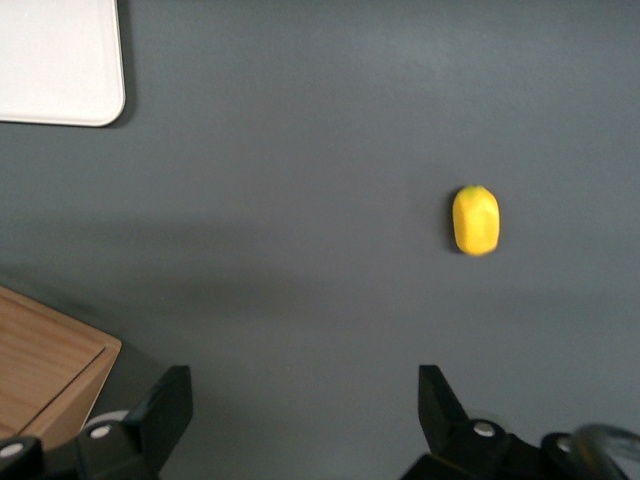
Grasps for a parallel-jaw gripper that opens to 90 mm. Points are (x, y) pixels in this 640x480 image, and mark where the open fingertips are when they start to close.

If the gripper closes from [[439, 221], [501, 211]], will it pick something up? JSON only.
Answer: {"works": true}

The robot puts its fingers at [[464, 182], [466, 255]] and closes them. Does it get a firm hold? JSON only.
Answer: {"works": true}

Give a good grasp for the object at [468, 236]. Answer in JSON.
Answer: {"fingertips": [[442, 234], [498, 201]]}

